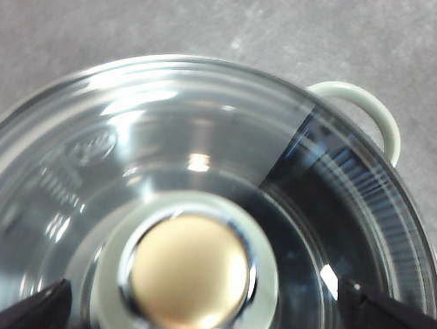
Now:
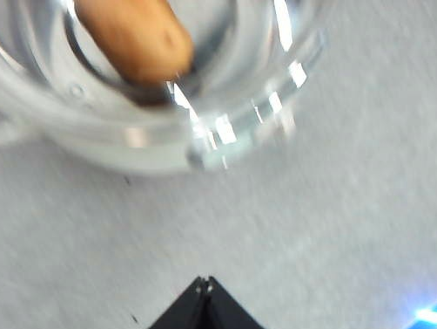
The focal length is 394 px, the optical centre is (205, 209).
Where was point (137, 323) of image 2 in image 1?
out of view
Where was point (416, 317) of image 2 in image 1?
out of view
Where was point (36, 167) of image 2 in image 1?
out of view
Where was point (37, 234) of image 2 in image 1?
out of view
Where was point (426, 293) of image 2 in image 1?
out of view
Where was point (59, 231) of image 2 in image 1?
out of view
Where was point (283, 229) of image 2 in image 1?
out of view
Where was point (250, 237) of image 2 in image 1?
out of view
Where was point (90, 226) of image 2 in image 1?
out of view
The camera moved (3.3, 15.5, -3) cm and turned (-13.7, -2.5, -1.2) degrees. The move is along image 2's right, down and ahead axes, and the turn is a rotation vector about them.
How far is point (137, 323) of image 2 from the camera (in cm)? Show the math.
Match in image 1: out of view, so can't triangulate
Estimated depth ≈ 34.8 cm
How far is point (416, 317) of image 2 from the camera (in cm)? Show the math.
Match in image 1: out of view, so can't triangulate
Estimated depth ≈ 35.1 cm
